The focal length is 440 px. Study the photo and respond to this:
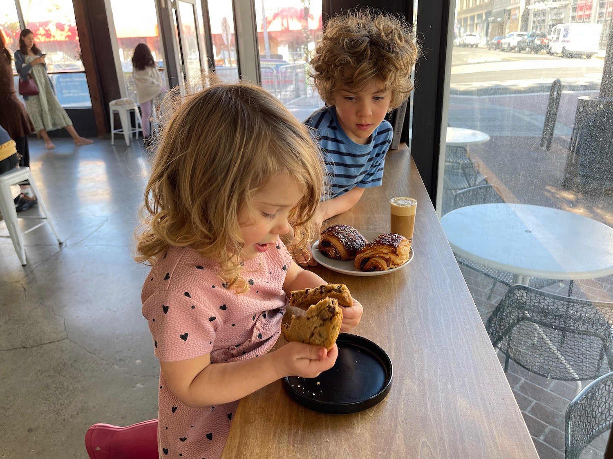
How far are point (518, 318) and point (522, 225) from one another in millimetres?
280

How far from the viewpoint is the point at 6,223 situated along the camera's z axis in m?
3.15

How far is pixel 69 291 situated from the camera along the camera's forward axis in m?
2.87

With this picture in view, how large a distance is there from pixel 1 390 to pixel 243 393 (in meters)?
1.91

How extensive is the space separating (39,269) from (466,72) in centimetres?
307

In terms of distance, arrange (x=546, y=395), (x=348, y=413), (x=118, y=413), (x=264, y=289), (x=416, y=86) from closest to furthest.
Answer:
1. (x=348, y=413)
2. (x=264, y=289)
3. (x=546, y=395)
4. (x=118, y=413)
5. (x=416, y=86)

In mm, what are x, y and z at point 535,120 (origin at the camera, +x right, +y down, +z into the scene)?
(645, -307, 1240)

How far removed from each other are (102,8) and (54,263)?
218 inches

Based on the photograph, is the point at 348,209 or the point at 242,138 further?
the point at 348,209

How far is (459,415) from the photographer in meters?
0.72

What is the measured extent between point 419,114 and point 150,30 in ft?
20.0

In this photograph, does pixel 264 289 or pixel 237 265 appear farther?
pixel 264 289

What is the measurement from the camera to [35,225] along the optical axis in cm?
393

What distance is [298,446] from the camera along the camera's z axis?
0.68 m

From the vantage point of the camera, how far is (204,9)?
19.2 feet

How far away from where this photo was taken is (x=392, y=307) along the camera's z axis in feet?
3.41

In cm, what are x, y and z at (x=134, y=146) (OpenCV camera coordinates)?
(-272, -132, 694)

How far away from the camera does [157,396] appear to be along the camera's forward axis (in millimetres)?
2033

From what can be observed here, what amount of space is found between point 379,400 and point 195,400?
0.32 meters

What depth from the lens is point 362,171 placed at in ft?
5.75

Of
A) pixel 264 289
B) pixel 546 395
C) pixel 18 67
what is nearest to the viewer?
pixel 264 289

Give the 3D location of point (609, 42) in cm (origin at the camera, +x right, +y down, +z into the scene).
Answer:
(55, -34, 80)

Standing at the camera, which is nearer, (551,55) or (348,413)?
(348,413)
